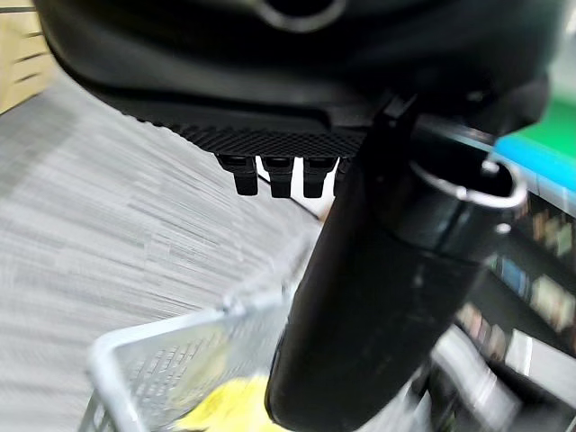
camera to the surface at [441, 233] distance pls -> 2.1 in
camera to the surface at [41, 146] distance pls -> 40.6 in
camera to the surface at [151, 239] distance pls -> 42.6 in
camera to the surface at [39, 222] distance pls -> 31.5 in
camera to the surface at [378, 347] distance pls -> 2.8 in
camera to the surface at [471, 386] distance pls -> 9.1 in
